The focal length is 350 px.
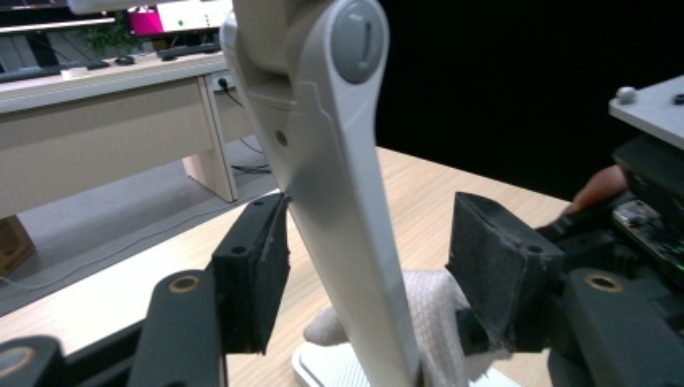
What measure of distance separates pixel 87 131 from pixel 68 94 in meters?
0.163

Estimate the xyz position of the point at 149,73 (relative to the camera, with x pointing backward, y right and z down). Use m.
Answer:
(-1.409, -0.781, -0.490)

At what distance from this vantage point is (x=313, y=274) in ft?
1.423

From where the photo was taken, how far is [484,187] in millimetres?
584

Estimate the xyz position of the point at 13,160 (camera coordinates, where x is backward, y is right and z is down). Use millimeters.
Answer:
(-1242, -1173, -120)

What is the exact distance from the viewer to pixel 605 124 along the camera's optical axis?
1.034 meters

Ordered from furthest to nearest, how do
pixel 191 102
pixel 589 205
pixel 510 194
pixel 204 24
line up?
pixel 204 24 → pixel 191 102 → pixel 510 194 → pixel 589 205

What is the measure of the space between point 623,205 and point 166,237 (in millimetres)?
1845

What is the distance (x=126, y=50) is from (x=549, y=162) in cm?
406.4

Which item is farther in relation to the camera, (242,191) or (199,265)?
(242,191)

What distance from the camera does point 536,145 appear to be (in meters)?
1.187

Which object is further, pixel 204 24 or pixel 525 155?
pixel 204 24

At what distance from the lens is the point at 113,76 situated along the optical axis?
1.345 metres

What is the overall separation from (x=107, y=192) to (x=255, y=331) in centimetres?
255.7

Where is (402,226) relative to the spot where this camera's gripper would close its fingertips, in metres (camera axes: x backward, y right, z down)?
(-0.392, 0.078, 0.039)

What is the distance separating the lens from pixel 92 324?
15.19 inches

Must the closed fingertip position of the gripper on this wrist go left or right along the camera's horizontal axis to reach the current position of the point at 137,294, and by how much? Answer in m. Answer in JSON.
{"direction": "left", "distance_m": 0.258}

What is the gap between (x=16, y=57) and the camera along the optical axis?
382.8 centimetres

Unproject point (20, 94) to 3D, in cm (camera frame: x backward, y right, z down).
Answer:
(-117.2, -108.5, -33.7)

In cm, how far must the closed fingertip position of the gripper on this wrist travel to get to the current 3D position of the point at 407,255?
35.2

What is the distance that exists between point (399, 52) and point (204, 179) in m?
1.359

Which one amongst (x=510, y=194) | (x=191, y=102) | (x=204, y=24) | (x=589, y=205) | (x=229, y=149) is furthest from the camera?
(x=229, y=149)

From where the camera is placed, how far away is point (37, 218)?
1.941m

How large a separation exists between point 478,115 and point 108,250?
5.683 ft

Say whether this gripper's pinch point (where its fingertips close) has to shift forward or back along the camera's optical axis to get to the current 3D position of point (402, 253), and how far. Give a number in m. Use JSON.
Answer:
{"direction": "forward", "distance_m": 0.341}

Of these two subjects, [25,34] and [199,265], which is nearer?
[199,265]

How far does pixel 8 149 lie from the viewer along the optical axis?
1.221m
